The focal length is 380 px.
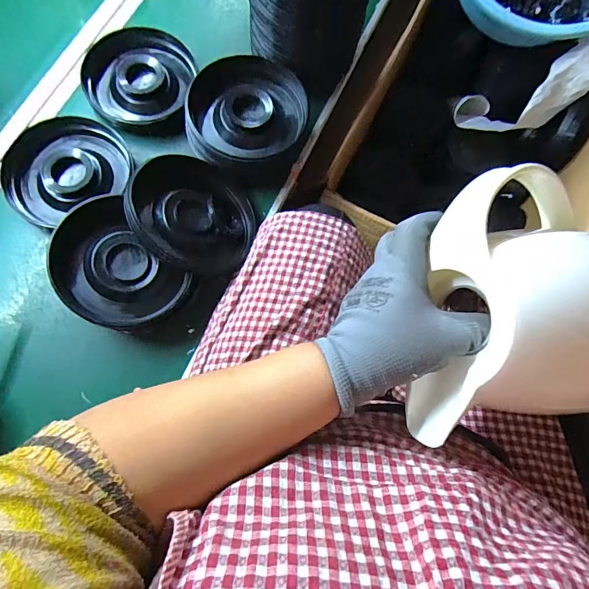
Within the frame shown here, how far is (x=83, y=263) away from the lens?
442 millimetres

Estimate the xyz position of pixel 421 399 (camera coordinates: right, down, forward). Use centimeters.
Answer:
(9.4, 7.8, 28.2)

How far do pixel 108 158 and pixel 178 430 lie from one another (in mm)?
429

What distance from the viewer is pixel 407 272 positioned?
26.0 cm

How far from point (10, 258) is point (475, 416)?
0.590 meters

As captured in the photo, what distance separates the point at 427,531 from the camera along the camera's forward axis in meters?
0.200

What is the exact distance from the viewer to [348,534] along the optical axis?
0.201 meters

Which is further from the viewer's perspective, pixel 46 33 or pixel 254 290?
pixel 46 33

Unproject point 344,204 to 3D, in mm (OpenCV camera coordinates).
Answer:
(76, -138, 587)

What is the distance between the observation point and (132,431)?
0.223 metres

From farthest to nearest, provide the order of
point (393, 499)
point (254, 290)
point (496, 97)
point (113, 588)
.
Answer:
point (496, 97)
point (254, 290)
point (393, 499)
point (113, 588)

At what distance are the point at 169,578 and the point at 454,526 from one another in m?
0.146

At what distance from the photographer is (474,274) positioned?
0.244 metres

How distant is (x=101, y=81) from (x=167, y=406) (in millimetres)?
518

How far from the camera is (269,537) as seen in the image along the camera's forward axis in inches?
7.66

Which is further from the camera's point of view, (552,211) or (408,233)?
(552,211)

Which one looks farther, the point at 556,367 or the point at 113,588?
the point at 556,367

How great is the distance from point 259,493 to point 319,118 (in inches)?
20.09

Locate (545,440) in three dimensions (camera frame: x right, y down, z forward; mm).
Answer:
(261, 152, 398)

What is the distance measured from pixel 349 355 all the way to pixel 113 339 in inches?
13.71

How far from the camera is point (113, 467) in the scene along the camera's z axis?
209 mm

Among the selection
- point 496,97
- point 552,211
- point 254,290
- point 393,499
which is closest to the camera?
point 393,499

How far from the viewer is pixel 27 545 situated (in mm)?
172
